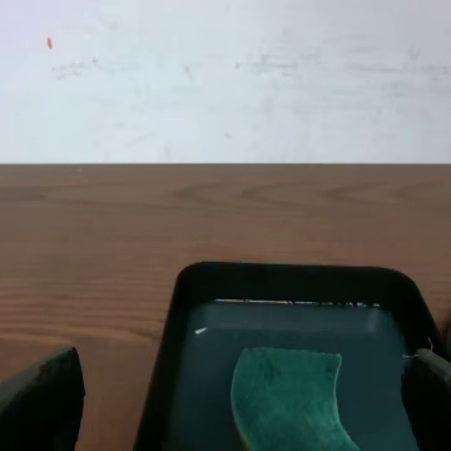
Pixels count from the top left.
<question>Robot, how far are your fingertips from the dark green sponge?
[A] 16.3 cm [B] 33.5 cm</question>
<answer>A</answer>
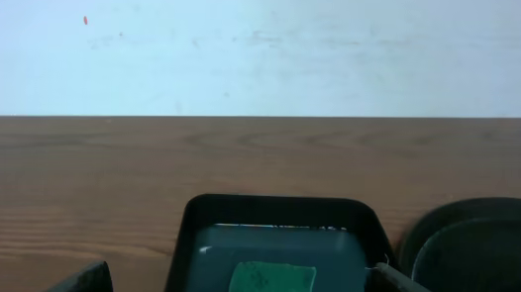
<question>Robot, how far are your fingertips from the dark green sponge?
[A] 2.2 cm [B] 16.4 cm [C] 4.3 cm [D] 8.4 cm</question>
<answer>B</answer>
